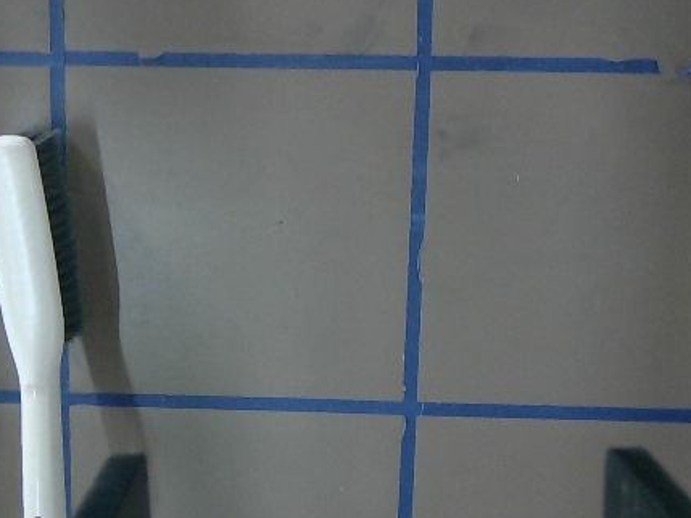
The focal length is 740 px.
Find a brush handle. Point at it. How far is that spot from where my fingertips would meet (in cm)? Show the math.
Where the fingertips would meet: pixel (374, 472), depth ≈ 16.0 cm
Brush handle: pixel (41, 399), depth ≈ 46.1 cm
Forward = object depth - fingertip depth = 46.1 - 16.0 = 30.1 cm
Right of the fingertips ≈ -18.6 cm
Down from the fingertips ≈ 6.9 cm
Straight-line distance = √(forward² + right² + down²) = √(30.1² + (-18.6)² + 6.9²) = 36.0 cm
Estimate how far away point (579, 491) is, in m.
0.52
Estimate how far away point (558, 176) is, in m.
0.49
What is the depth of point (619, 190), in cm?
49.5
